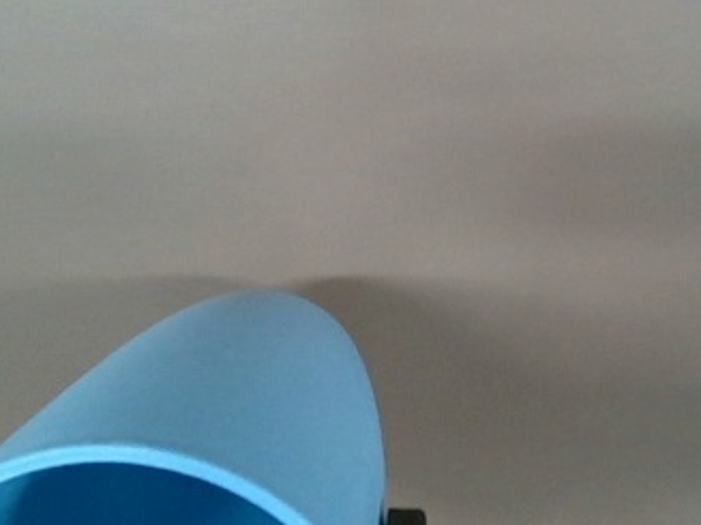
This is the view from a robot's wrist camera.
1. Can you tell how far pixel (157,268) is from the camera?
about 9.8 inches
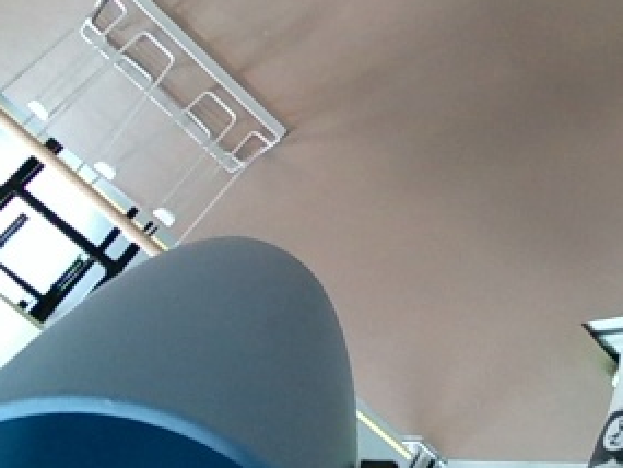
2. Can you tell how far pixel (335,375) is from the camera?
about 6.5 inches
